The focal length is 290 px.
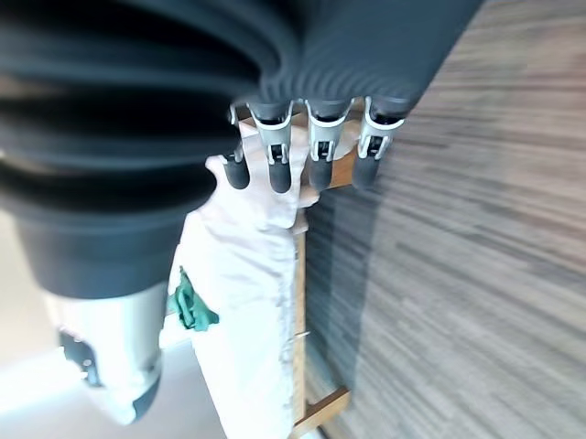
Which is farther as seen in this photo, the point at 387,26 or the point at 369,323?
the point at 369,323

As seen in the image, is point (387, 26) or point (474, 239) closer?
point (387, 26)

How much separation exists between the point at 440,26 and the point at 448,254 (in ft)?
2.14

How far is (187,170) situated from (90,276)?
0.04 m

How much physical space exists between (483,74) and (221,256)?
0.53 m

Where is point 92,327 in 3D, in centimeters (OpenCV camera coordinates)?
(-6.4, 3.2, 10.1)

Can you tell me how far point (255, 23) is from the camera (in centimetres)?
5.5

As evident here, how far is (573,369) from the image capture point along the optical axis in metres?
0.46

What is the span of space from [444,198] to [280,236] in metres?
0.35

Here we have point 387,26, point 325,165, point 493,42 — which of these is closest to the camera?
point 387,26

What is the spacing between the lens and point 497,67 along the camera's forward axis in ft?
1.45

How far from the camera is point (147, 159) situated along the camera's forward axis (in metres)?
0.06

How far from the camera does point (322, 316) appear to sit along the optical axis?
1.18m

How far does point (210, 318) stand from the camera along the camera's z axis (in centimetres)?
62.6

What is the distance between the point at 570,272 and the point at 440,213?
22.5cm

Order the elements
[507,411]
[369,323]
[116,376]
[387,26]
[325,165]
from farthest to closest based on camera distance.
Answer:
[369,323]
[507,411]
[325,165]
[116,376]
[387,26]

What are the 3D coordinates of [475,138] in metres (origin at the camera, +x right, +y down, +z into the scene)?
(0.346, -0.167, 0.505)

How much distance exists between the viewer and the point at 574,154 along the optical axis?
1.298 feet

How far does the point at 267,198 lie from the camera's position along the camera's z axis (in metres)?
0.48

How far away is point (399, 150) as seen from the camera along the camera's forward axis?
654 millimetres

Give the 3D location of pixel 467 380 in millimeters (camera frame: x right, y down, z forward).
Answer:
(434, 334, 661)

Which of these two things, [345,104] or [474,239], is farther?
[474,239]
